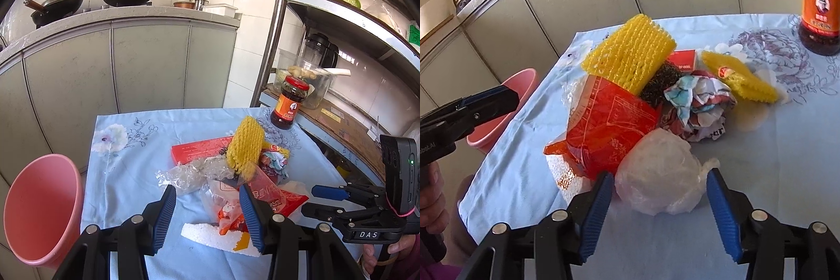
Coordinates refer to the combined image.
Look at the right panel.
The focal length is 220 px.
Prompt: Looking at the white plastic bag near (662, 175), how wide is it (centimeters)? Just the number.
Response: 5.8

